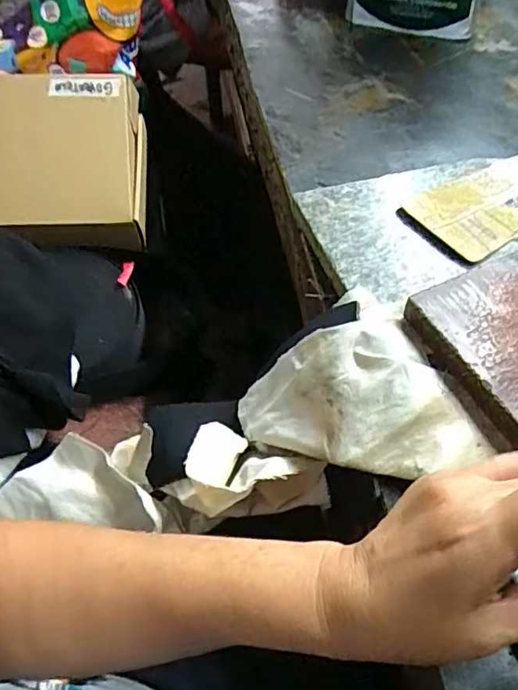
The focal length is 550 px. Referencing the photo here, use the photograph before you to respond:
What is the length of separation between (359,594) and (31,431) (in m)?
0.413

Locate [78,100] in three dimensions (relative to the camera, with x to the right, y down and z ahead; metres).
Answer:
(-0.230, -0.319, 0.789)

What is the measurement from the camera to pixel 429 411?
32.4 centimetres

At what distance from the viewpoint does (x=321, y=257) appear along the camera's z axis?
0.427 m

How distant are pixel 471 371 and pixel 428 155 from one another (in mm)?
282

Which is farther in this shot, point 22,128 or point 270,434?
point 22,128

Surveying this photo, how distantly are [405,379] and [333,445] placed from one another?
61mm

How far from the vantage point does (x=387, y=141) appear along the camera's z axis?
21.44 inches

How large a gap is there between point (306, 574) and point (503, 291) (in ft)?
0.751

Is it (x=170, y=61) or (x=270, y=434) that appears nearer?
(x=270, y=434)

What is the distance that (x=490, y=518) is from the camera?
20.5 centimetres

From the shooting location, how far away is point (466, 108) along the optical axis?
0.581 meters

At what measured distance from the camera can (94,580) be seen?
277 mm

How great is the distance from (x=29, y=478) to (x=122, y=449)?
3.44 inches

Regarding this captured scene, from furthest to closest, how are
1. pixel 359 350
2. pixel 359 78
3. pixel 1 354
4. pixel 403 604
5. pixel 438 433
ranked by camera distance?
1. pixel 359 78
2. pixel 1 354
3. pixel 359 350
4. pixel 438 433
5. pixel 403 604

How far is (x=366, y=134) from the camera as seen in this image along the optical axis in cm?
55.0

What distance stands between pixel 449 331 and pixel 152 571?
220 millimetres

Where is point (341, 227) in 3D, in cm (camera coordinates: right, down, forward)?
(6.7, -9.0, 43.0)

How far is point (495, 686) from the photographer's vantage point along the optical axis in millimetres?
252

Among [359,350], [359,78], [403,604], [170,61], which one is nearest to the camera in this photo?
[403,604]

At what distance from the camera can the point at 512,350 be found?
32.7cm

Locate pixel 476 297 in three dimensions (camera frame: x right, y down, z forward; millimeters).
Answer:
(147, -31, 354)
